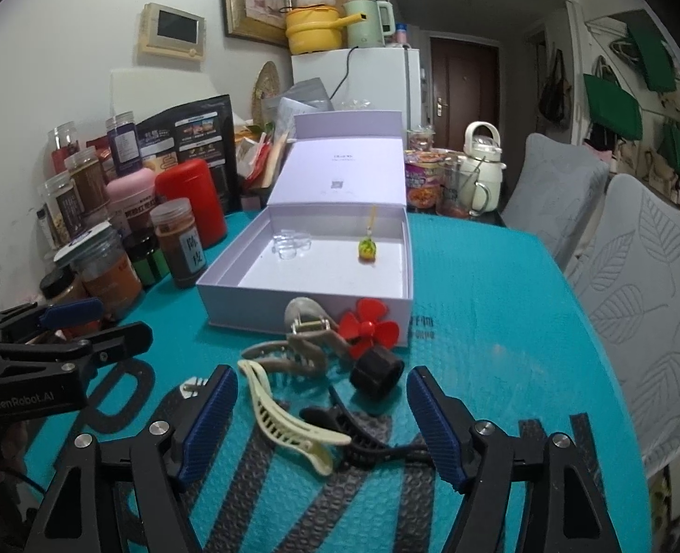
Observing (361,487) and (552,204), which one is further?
(552,204)

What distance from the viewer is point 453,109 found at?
3111 millimetres

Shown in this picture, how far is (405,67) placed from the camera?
0.856 m

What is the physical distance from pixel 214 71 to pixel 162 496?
0.965 m

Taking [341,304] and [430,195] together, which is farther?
[430,195]

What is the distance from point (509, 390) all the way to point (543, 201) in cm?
69.7

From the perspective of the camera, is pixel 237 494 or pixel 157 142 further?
pixel 157 142

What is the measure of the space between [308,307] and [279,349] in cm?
4.9

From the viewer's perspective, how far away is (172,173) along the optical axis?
1.271ft

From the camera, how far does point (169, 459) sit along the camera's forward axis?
57mm

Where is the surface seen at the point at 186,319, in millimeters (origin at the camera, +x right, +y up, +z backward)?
(-189, -52, -315)

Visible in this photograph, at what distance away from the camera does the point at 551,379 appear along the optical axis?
8.51 inches

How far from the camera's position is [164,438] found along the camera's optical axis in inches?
2.40

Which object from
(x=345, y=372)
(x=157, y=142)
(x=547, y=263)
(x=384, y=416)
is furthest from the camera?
(x=157, y=142)

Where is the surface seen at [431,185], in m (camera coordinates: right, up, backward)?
(0.192, 0.190, -0.556)

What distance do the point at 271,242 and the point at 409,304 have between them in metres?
0.285

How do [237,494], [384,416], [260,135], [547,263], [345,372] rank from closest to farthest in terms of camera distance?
[237,494], [384,416], [345,372], [547,263], [260,135]

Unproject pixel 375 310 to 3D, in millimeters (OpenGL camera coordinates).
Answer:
(30, -29, -239)

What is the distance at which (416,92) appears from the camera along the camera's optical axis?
35.67 inches

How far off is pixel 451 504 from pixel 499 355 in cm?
15.6

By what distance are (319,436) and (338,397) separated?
4.4 cm

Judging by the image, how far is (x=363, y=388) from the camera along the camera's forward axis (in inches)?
8.23

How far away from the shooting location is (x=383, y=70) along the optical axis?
0.880 m
